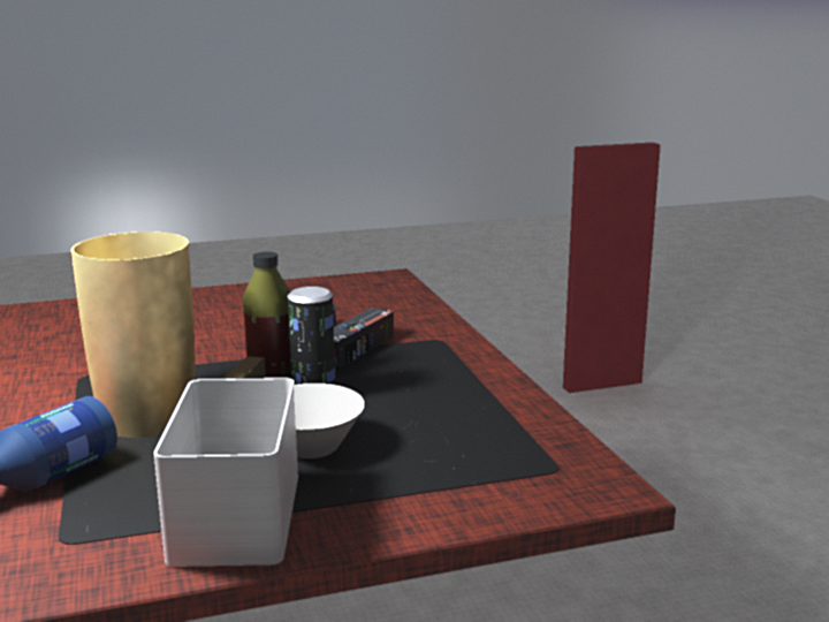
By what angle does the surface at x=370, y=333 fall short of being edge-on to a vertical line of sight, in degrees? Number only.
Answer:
0
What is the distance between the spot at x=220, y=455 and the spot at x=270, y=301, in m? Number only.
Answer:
0.370
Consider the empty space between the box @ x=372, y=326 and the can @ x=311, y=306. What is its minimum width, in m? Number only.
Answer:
0.065
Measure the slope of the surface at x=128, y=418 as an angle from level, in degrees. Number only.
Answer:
85
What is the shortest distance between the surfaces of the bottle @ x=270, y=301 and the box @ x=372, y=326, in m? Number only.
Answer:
0.058
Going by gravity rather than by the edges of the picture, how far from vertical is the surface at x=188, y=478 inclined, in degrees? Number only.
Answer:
0
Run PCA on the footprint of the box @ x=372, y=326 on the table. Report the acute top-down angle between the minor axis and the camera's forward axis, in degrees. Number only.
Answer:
60
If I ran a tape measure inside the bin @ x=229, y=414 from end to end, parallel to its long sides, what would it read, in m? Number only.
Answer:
0.164
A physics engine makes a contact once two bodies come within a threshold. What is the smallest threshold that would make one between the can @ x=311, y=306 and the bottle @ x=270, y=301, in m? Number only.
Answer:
0.008
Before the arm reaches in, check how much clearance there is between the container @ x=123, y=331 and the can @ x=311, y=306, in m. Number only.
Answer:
0.111
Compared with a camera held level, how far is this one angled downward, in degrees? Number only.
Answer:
18
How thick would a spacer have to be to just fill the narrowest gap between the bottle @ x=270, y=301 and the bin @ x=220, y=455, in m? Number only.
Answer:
0.201
